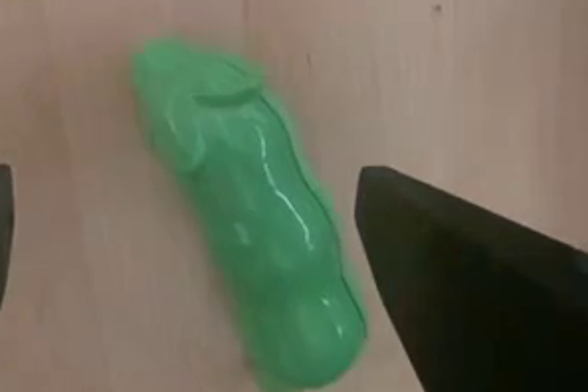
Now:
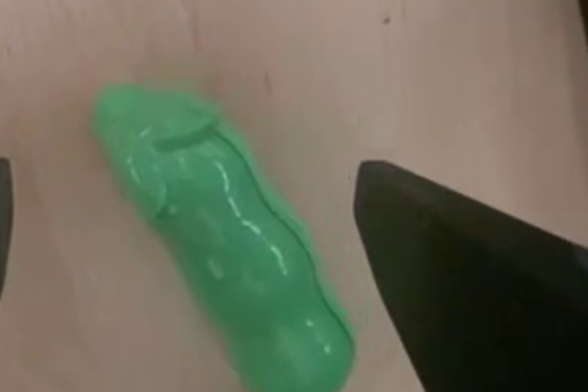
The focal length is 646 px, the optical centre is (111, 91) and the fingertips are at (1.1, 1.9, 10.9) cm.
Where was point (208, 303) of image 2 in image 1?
[228, 270]
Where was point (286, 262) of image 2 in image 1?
[312, 237]
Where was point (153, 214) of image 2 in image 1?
[185, 171]
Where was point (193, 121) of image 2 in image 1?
[236, 82]
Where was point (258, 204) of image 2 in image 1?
[293, 175]
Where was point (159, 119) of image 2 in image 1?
[202, 75]
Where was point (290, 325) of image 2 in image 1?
[306, 301]
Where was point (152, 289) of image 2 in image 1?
[166, 251]
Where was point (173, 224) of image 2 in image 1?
[204, 184]
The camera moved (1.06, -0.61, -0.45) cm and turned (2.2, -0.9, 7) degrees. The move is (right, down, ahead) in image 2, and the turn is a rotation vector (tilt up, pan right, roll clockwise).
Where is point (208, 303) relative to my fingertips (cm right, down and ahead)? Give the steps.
Match in image 1: (228, 270)
Lens distortion: small
With the camera's turn undone = (228, 270) rotated by (-2.2, 0.9, -7) degrees = (263, 281)
Shift in x = 263 - 208 = 55 px
Pixels from centre = 263 - 111 = 152 px
Depth = (focal length * move right - pixels from centre * move ahead) / shift = (646 * 1.06 - 152 * (-0.45)) / 55 = (684.76 - (-68.4)) / 55 = 753.16 / 55 = 13.7 cm
Right of the camera = (x - centre x) * depth / focal length = (208 - 111) * 13.7 / 646 = 2.1 cm
Down from the camera = (y - centre y) * depth / focal length = (303 - 91) * 13.7 / 646 = 4.5 cm
Offset = (right, down, depth) - fingertips = (2.1, 4.5, 13.7) - (1.1, 1.9, 10.9) = (1.0, 2.6, 2.8) cm
If I closed now, would that point be between the fingertips? no
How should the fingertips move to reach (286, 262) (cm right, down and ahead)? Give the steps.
Match in image 1: (312, 237)
Lens distortion: small
With the camera's turn undone = (312, 237) rotated by (-2.2, 0.9, -7) degrees = (343, 237)
Shift in x = 343 - 286 = 57 px
Pixels from centre = 343 - 111 = 232 px
Depth = (focal length * move right - pixels from centre * move ahead) / shift = (646 * 1.06 - 232 * (-0.45)) / 57 = (684.76 - (-104.4)) / 57 = 789.16 / 57 = 13.8 cm
Right of the camera = (x - centre x) * depth / focal length = (286 - 111) * 13.8 / 646 = 3.7 cm
Down from the camera = (y - centre y) * depth / focal length = (262 - 91) * 13.8 / 646 = 3.7 cm
Offset = (right, down, depth) - fingertips = (3.7, 3.7, 13.8) - (1.1, 1.9, 10.9) = (2.6, 1.8, 2.9) cm
If I closed now, would that point be between the fingertips? no
